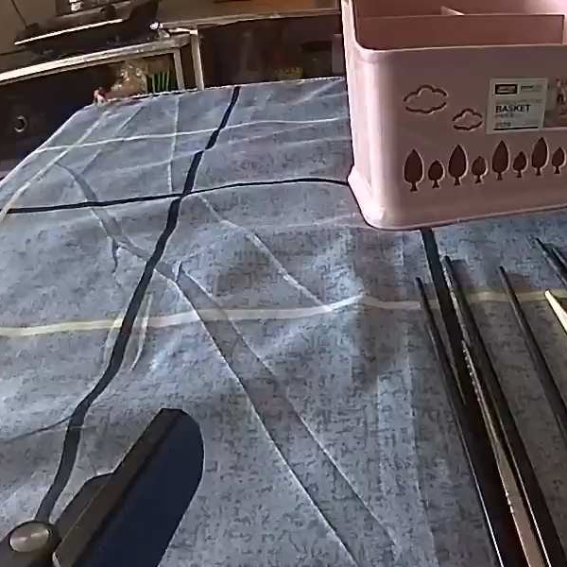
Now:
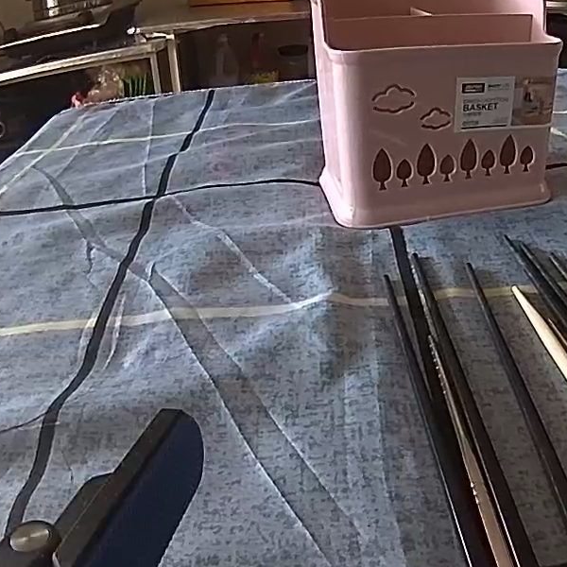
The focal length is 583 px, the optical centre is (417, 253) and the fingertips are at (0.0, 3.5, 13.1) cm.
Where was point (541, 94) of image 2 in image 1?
out of view
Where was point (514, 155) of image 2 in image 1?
[546, 157]
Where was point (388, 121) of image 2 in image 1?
[420, 122]
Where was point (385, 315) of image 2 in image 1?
[418, 319]
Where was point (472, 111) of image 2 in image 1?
[505, 112]
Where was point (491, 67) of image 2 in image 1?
[524, 68]
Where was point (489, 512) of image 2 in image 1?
[524, 522]
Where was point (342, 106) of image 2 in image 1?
[373, 106]
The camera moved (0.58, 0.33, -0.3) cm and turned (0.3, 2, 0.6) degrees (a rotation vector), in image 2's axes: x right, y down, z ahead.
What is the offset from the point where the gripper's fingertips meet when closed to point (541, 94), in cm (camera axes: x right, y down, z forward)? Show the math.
In image 1: out of view, so can't triangulate
Depth by eye ≈ 35.1 cm
Right of the camera ≈ 7.8 cm
Down from the camera ≈ -10.1 cm
From the fingertips = (right, down, depth) - fingertips = (7.8, -10.1, 35.1) - (0.0, 3.5, 13.1) = (7.8, -13.6, 22.0) cm
If I closed now, would that point be between the fingertips? no
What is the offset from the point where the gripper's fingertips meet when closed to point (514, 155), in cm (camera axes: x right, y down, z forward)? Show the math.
In image 1: (546, 157)
Lens distortion: small
With the camera's turn undone = (546, 157) rotated by (-0.3, -2, -0.6) degrees = (524, 160)
Parallax in x = 524 - 514 = 10 px
Pixels from centre = 524 - 417 = 107 px
Depth = (focal length * move right - pixels from centre * move ahead) / parallax = (583 * 0.58 - 107 * (-0.3)) / 10 = (338.14 - (-32.1)) / 10 = 370.24 / 10 = 37.0 cm
Right of the camera ≈ 6.3 cm
Down from the camera ≈ -6.4 cm
From the fingertips = (right, down, depth) - fingertips = (6.3, -6.4, 37.0) - (0.0, 3.5, 13.1) = (6.3, -9.9, 23.9) cm
If I closed now, would that point be between the fingertips? no
